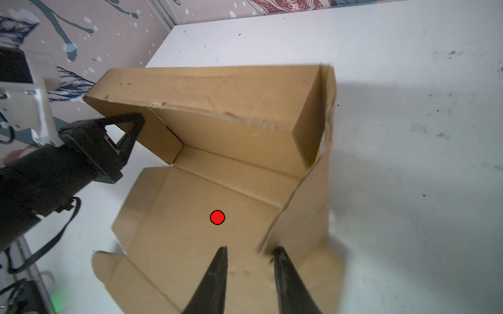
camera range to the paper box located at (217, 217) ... 26.0 centimetres
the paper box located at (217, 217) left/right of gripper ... left
